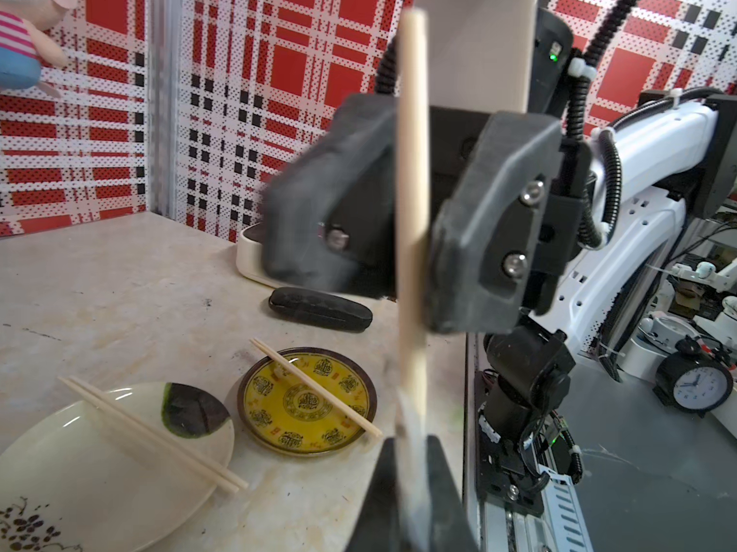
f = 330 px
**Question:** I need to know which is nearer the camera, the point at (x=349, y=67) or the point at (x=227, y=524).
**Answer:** the point at (x=227, y=524)

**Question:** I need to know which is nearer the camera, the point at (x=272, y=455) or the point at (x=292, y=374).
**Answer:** the point at (x=272, y=455)

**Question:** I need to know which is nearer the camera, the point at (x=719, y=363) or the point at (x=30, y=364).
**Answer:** the point at (x=30, y=364)

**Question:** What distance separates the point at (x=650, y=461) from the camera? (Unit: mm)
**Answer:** 412 millimeters

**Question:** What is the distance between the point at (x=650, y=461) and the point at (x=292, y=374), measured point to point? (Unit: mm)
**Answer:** 495 millimeters

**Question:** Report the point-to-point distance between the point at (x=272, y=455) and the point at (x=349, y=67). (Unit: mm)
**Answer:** 598 millimeters

